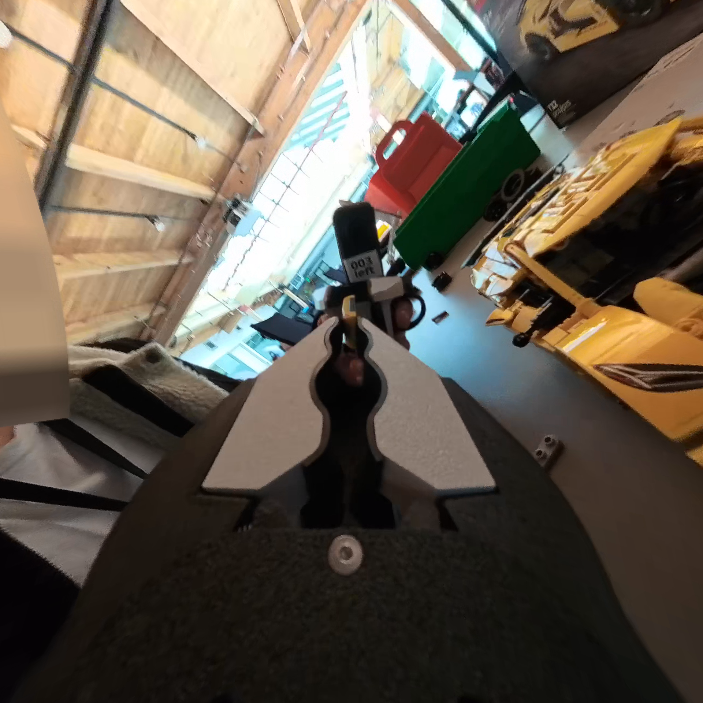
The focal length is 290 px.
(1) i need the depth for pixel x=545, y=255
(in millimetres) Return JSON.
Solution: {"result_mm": 171}
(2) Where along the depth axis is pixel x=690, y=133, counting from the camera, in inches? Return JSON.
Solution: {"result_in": 5.8}
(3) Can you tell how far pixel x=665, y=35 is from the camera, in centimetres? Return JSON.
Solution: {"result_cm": 31.8}
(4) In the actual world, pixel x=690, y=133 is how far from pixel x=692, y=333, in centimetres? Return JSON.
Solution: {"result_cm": 13.8}
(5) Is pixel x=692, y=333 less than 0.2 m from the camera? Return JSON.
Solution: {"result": true}
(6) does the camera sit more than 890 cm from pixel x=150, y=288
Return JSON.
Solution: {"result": false}
